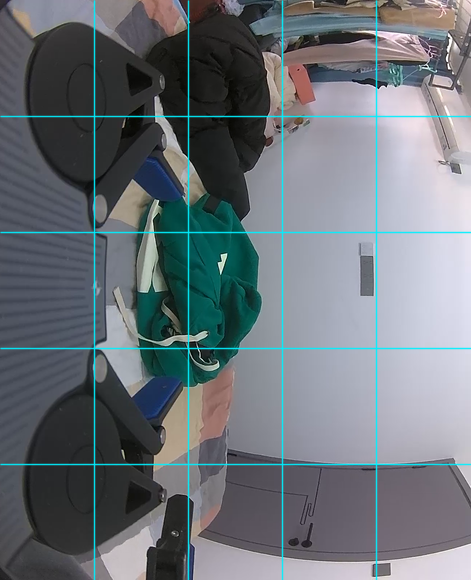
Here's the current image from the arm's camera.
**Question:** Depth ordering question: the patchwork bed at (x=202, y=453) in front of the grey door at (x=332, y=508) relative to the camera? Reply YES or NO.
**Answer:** YES

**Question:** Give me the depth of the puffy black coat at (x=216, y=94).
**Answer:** ~1.9ft

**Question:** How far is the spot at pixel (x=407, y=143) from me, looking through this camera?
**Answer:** ~5.3ft

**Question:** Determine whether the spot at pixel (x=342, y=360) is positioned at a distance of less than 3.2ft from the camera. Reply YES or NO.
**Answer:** NO

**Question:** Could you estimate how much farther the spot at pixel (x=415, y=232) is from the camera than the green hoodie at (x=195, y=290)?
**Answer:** ~3.3ft

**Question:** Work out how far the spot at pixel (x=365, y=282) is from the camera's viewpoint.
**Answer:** ~5.6ft

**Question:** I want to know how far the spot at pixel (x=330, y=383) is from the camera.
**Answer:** ~5.6ft

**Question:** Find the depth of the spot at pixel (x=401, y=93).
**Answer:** ~5.3ft

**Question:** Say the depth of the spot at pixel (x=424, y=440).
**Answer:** ~4.7ft

